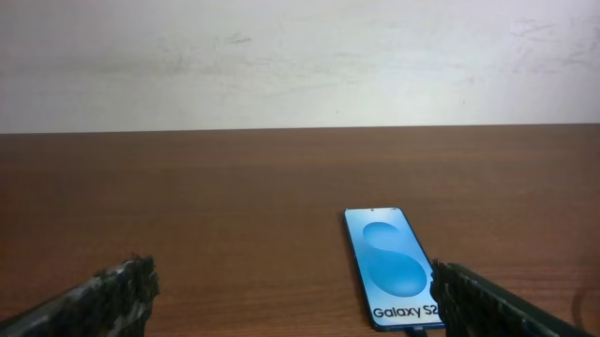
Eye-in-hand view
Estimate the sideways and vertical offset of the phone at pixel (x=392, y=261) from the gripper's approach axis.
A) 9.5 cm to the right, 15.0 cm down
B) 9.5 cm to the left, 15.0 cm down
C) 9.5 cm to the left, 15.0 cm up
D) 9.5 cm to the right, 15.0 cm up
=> A
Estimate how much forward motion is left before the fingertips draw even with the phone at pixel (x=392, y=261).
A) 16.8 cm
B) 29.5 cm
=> A
